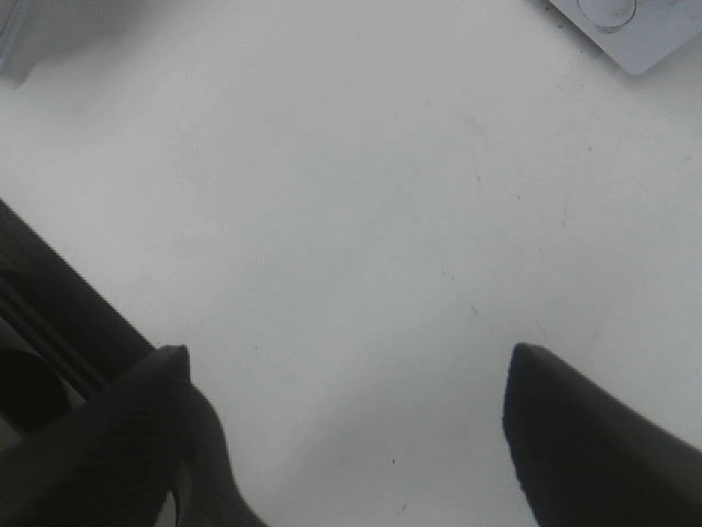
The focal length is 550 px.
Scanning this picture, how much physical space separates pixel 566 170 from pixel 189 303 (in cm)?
24.3

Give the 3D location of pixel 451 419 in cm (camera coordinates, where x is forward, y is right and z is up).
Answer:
(31.2, 5.7, -10.0)

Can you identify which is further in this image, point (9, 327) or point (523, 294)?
point (523, 294)

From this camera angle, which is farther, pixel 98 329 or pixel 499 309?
pixel 499 309

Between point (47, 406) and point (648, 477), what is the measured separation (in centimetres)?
29.3

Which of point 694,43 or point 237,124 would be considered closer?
point 237,124

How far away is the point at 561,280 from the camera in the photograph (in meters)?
0.33

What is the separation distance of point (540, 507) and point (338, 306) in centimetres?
21.6

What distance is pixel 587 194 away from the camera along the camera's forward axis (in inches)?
13.65

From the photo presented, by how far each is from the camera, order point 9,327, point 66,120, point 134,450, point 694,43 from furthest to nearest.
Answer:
point 694,43 > point 66,120 > point 9,327 > point 134,450

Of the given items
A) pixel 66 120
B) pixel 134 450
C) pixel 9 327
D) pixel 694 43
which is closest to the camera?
pixel 134 450

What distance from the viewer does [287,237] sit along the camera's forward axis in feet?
1.05

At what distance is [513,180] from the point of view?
34.3 cm

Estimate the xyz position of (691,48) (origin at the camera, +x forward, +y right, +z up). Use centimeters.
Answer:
(37.5, 23.1, 13.1)

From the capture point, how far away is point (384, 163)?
335 millimetres

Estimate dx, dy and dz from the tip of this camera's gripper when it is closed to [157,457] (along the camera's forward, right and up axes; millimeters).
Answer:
(-20, -35, -7)

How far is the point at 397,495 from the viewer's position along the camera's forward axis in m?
0.30

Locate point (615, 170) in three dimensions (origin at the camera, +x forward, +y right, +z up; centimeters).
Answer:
(35.2, 16.9, 4.6)

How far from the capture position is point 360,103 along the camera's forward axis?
0.34 m

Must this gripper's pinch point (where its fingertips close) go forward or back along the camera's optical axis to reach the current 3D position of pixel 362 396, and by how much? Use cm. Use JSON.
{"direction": "forward", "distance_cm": 18.8}

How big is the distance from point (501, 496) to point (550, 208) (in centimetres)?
17.1

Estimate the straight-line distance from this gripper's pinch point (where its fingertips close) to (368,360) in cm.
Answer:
19.6

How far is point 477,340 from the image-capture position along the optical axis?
32.2 cm

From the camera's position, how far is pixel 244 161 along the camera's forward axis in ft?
1.07

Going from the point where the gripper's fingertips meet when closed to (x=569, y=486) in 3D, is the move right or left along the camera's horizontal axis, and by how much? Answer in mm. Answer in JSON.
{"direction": "right", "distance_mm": 37}

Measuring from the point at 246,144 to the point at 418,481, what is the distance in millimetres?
216

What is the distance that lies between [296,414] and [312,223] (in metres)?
0.11
